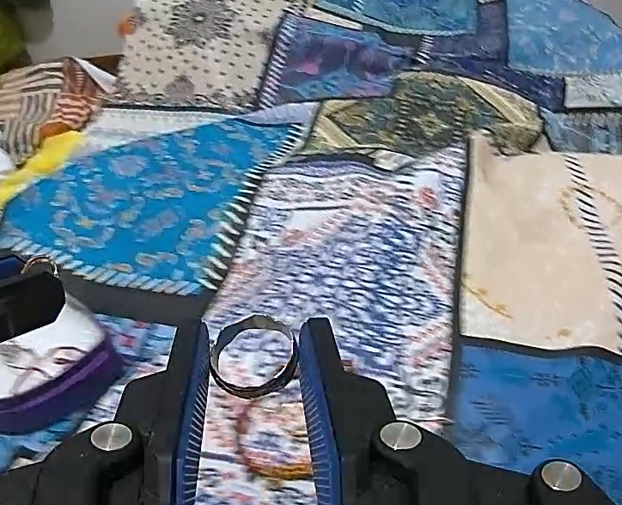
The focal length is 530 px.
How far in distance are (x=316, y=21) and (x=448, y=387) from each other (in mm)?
617

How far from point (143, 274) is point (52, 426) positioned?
0.135m

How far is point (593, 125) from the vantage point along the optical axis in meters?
0.544

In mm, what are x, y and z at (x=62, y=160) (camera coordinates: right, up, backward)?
(-323, 118, -631)

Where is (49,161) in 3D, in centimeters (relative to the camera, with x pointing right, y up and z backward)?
(-34.0, 11.5, -62.7)

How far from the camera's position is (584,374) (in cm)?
23.8

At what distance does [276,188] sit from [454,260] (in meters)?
0.160

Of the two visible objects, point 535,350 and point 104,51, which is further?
point 104,51

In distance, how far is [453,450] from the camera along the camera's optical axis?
7.8cm

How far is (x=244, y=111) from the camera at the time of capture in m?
0.641

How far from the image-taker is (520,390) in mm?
234

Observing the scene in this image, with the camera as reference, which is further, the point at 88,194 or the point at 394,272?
the point at 88,194

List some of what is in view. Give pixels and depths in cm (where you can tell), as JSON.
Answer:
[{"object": "silver ring", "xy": [254, 364]}, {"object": "red beaded bracelet", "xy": [276, 446]}, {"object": "purple-rimmed jewelry case", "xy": [44, 386], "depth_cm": 26.5}]

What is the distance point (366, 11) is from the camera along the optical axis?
752mm

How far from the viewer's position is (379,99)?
54.1cm

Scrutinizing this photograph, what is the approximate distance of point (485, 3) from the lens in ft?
2.430

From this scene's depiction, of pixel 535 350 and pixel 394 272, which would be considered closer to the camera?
pixel 535 350

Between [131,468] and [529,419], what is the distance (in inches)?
7.86
